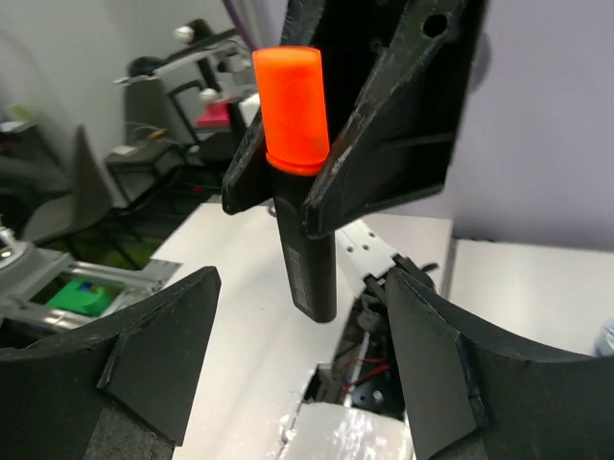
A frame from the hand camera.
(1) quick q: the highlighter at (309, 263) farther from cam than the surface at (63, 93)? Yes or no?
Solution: No.
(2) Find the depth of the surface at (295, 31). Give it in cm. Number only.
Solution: 14.9
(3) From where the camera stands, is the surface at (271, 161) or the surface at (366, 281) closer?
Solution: surface at (271, 161)
